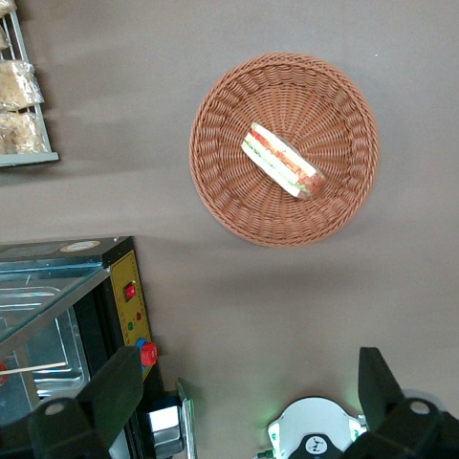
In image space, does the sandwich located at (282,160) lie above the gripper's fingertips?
yes
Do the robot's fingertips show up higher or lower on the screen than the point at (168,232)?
lower
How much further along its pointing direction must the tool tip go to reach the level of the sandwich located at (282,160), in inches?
15.3
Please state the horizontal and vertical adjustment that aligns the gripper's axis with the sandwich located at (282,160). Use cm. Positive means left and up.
-1.7, 9.6
